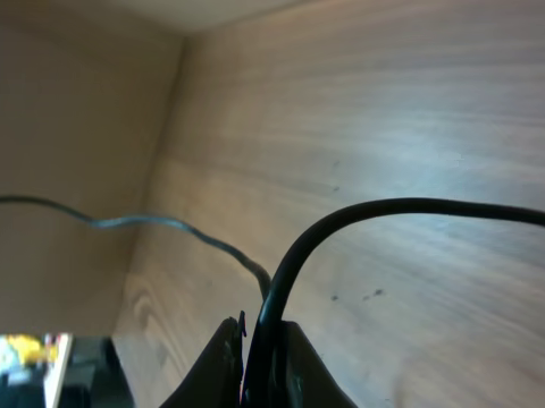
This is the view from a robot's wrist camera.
[request] I want to know how far the point at (321, 52) is from the camera.
[reply] Around 45.3cm
[request] I want to know how far the point at (405, 20) is from the camera.
[reply] Around 35.8cm
[request] I want to know how far the point at (234, 275) is from the camera.
[reply] Around 53.1cm
[request] I want to know how far the point at (418, 338) is from the camera.
[reply] Around 30.0cm
[request] I want to know how far the point at (358, 69) is from the camera.
[reply] Around 39.9cm
[request] I want to know how far the point at (436, 107) is from the camera.
[reply] Around 31.9cm
[request] Range to the point at (216, 105)?
[reply] Around 66.8cm
